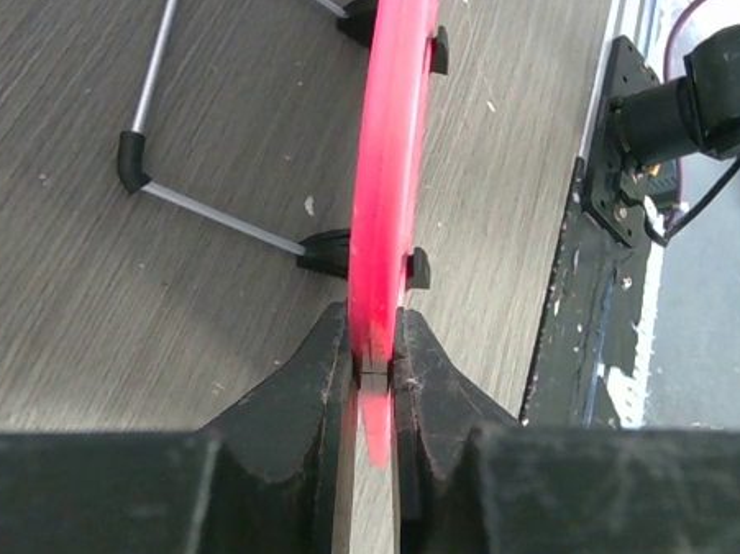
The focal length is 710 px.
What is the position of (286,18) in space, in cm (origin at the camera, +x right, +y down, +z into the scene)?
(-4.5, -14.0, 37.6)

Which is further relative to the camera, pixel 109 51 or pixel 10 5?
pixel 109 51

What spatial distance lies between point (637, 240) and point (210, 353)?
39.5 centimetres

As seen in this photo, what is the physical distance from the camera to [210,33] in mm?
341

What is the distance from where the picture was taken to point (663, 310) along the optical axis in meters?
0.60

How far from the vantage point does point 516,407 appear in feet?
1.47

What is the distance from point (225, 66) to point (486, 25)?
0.764ft

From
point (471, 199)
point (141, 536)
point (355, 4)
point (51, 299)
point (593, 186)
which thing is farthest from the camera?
point (593, 186)

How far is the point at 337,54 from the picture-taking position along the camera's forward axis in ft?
1.30

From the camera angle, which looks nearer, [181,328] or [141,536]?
[141,536]

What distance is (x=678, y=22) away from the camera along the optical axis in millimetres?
707

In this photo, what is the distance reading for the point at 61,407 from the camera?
272mm

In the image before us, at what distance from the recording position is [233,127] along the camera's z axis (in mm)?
343

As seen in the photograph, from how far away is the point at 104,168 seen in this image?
297 mm

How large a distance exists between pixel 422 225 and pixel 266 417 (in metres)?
0.34

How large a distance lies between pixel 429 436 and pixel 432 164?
1.208 feet

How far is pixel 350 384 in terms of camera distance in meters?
0.11

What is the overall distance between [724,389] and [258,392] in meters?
0.65

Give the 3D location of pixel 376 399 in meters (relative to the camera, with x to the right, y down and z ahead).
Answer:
(0.001, 0.021, 0.124)

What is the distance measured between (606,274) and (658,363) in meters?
0.10

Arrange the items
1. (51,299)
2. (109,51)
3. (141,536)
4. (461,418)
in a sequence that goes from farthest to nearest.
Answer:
(109,51) > (51,299) > (461,418) > (141,536)

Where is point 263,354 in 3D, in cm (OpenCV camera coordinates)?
(-5.0, 3.6, 33.5)

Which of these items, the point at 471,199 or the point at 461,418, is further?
the point at 471,199
